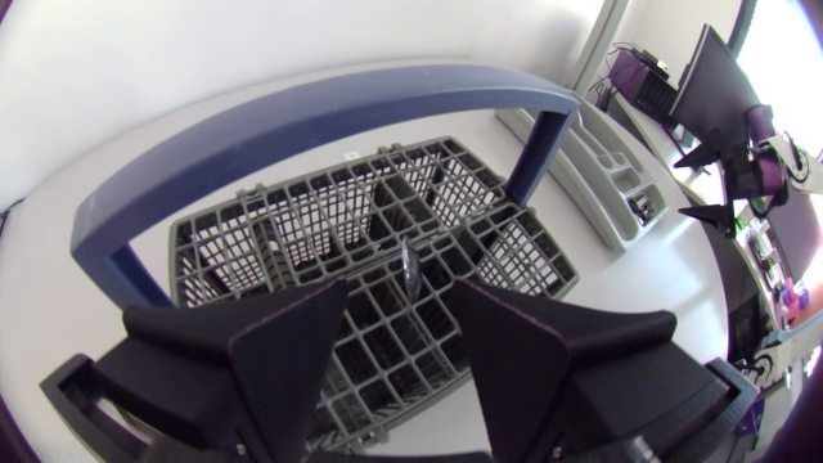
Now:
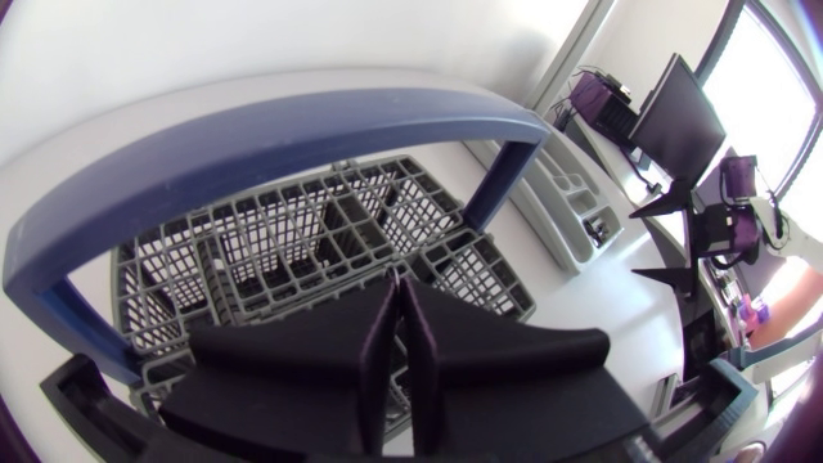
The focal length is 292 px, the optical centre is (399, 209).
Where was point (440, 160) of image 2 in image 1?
[485, 143]
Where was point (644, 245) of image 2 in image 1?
[692, 227]
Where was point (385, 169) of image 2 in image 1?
[429, 150]
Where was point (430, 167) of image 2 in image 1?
[473, 148]
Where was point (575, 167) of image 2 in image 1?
[617, 146]
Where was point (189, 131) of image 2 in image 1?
[252, 107]
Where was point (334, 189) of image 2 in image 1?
[382, 171]
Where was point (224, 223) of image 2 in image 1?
[278, 207]
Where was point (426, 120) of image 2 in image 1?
[455, 89]
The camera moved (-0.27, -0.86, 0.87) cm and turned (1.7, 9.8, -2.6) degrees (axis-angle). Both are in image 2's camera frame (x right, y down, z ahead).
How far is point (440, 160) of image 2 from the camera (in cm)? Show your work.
Same point in image 1: (485, 143)
Lens distortion: small
Without the rotation = (485, 143) rotated by (-1.7, -9.8, 2.6) degrees = (435, 157)
Shift in x = 435 - 440 = -5 px, too small to triangulate
Depth ≈ 45.2 cm
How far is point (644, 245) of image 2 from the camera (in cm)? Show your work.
Same point in image 1: (692, 227)
Lens distortion: too large to triangulate
Depth ≈ 56.2 cm
